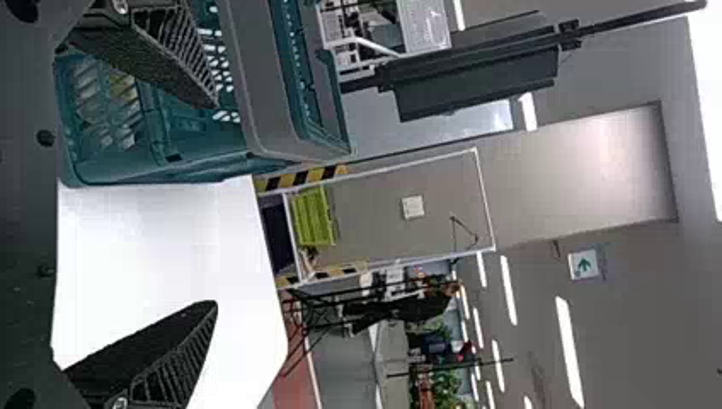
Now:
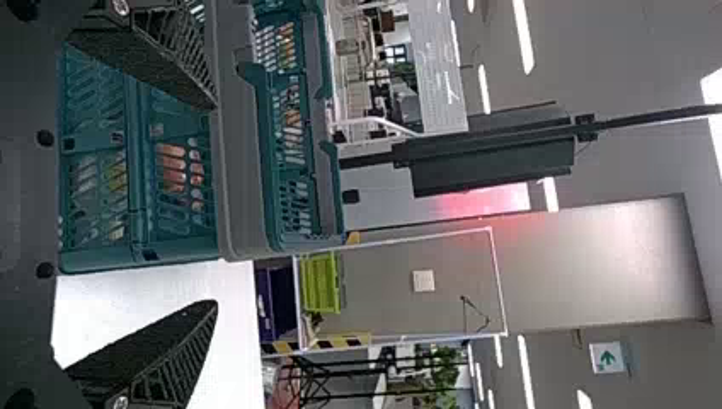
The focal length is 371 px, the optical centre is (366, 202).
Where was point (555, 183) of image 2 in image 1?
[534, 100]
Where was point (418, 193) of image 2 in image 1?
[404, 117]
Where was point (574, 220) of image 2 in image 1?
[553, 136]
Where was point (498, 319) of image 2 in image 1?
[486, 236]
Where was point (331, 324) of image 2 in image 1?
[326, 257]
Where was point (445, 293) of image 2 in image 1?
[433, 218]
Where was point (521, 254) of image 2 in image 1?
[506, 173]
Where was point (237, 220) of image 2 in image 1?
[260, 110]
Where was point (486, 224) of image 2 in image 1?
[470, 146]
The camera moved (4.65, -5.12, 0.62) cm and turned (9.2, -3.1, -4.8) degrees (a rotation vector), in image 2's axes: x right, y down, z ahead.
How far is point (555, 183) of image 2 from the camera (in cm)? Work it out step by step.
Match in image 1: (534, 100)
Lens distortion: small
Without the rotation = (534, 100) rotated by (-9.2, 3.1, 4.8) degrees = (559, 175)
Disparity in y = 175 - 183 = -8 px, too small to triangulate
Depth by eye: about 396.4 cm
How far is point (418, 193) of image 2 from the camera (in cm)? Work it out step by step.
Match in image 1: (404, 117)
Lens distortion: small
Without the rotation = (404, 117) rotated by (-9.2, 3.1, 4.8) degrees = (428, 182)
Disparity in y = 182 - 193 = -11 px
Pixels from centre = 182 - 202 = -20 px
Depth = (focal length * move down - pixels from centre * move ahead) / disparity = (371 * (-5.12) - (-20) * 0.62) / (-11) = (-1899.52 - (-12.4)) / (-11) = -1887.12 / (-11) = 171.6 cm
